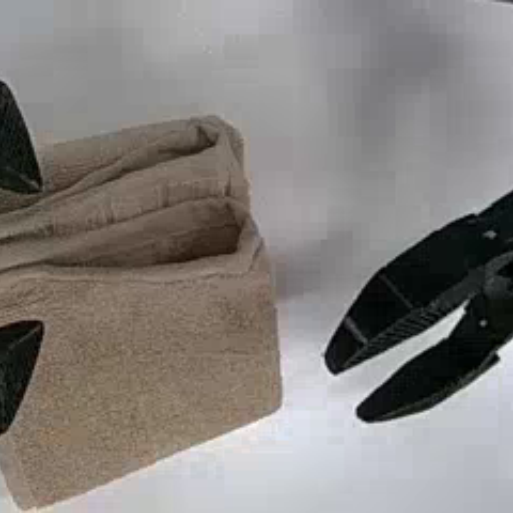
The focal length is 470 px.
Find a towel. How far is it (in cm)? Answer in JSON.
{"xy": [150, 353], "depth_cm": 26.4}
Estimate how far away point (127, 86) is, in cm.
25.2
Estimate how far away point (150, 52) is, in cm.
25.2
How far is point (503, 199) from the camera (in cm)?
23.2
